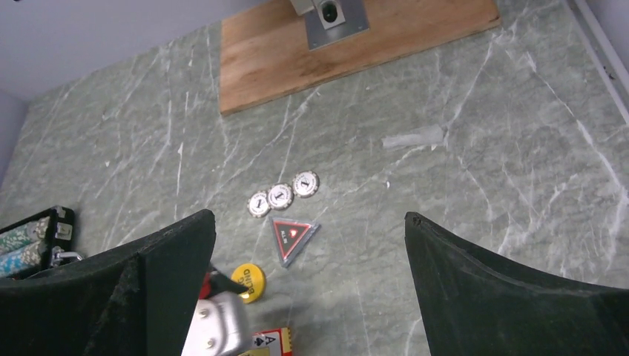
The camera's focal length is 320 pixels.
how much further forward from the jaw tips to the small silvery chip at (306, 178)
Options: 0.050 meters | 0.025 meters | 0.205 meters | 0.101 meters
0.205 meters
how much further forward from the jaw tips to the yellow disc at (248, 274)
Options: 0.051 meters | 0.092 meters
0.092 meters
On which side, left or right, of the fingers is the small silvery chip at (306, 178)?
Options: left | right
left
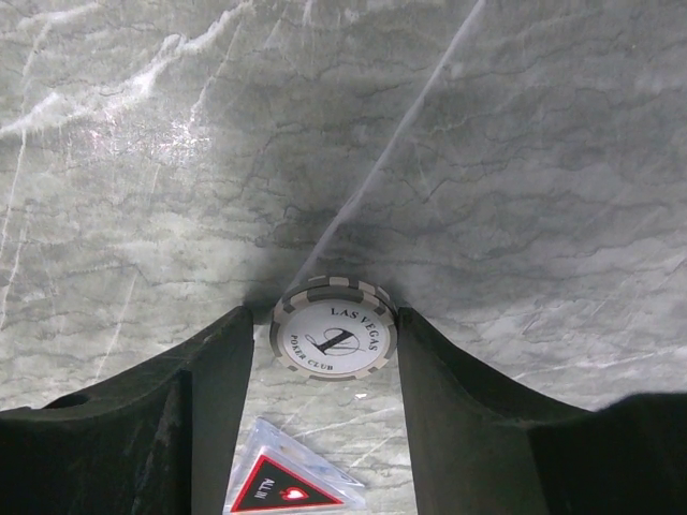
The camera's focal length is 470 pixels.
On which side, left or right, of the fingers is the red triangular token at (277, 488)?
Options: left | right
left
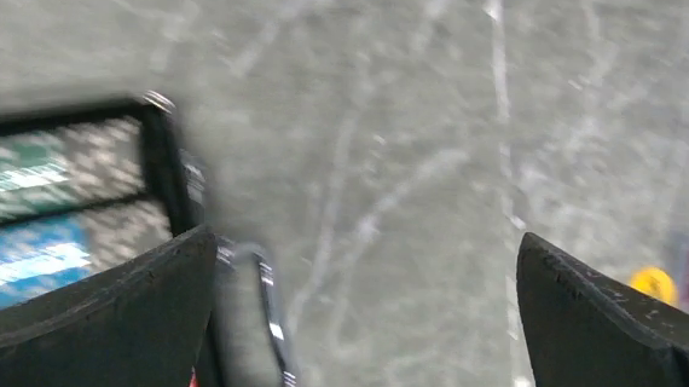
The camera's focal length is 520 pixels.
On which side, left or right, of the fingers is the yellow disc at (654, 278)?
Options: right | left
right
